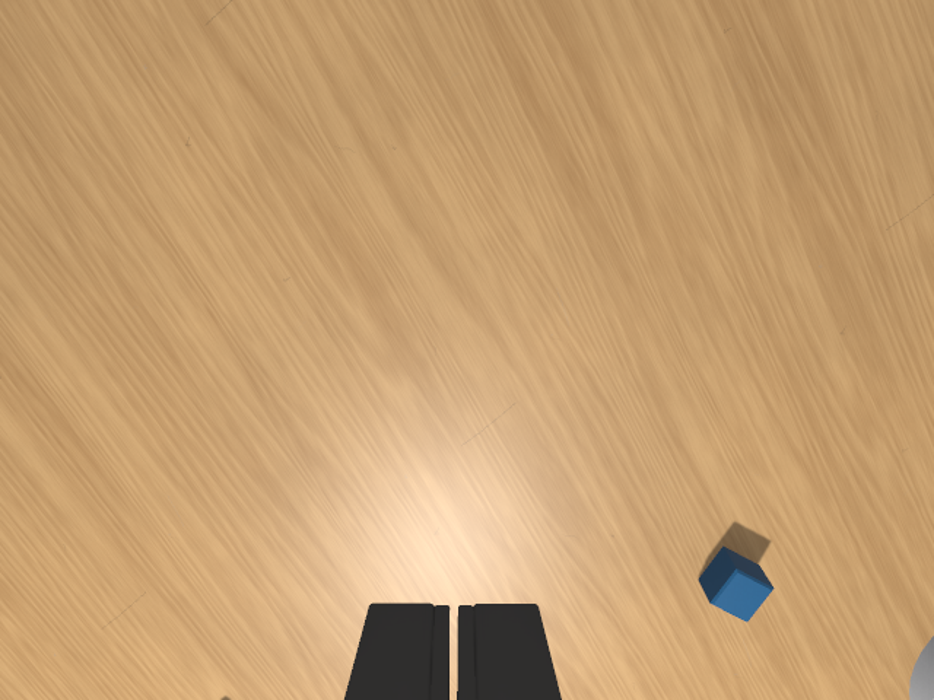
**Question:** Is the surface at (890, 668) sitting left or right of the fingertips? Tell me briefly.
**Answer:** Right, as far as I can tell.

**Question:** How far is it from the fingertips to the block? Tell me briefly.
**Answer:** It measures 248 millimetres.

**Question:** Along the approach vector, what's the offset from the TCP to the surface at (890, 668)? Tell me briefly.
**Answer:** 211 millimetres from the fingertips.

**Question:** the move, not forward, that aims the claw at the surface at (321, 216)? Tell me briefly.
**Answer:** Move 51 millimetres to the left and 41 millimetres up to align with the surface at (321, 216).

**Question:** Give me the in-plane correction for aiming the gripper at the surface at (333, 24). Tell me briefly.
**Answer:** Shift 43 millimetres to the left and 110 millimetres up.

**Question:** Tell me whether the hand should shift up or down, as the wrist camera sees it, to point at the surface at (890, 668). Tell me briefly.
**Answer:** That's a move down.

